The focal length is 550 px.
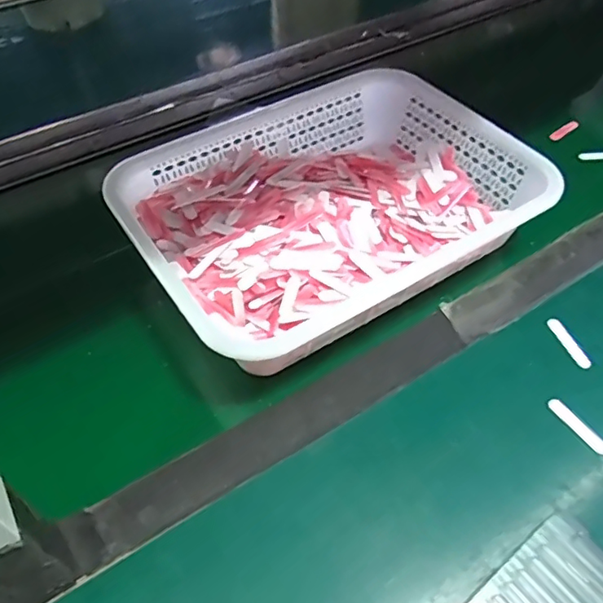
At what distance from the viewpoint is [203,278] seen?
1.501ft

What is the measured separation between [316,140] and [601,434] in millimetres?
401

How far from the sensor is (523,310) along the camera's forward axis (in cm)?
49.6

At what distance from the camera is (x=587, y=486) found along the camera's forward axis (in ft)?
1.300

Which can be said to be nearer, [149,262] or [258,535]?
[258,535]

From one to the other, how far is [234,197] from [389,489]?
0.926 feet

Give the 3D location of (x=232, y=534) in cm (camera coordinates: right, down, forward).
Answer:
(-4.6, 15.6, 36.5)

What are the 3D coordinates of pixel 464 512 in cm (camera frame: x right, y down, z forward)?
(11.4, 14.7, 38.2)

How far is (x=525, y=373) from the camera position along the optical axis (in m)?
0.459

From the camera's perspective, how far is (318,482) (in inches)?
15.24

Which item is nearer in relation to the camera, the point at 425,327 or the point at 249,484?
the point at 249,484

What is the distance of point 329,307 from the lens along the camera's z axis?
432 mm

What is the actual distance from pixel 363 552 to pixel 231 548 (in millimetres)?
89

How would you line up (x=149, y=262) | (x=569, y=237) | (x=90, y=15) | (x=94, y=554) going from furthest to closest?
(x=90, y=15) > (x=569, y=237) > (x=149, y=262) > (x=94, y=554)

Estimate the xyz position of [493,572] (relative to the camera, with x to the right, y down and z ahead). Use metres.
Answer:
(0.126, 0.178, 0.360)

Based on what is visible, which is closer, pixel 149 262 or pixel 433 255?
pixel 149 262

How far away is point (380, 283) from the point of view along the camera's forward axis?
456 mm

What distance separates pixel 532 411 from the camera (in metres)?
0.437

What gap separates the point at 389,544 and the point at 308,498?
62 mm

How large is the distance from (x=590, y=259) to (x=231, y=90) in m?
0.487

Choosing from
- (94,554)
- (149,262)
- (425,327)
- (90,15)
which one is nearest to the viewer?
(94,554)

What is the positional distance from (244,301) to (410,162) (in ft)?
0.899

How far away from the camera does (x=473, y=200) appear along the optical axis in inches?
22.52
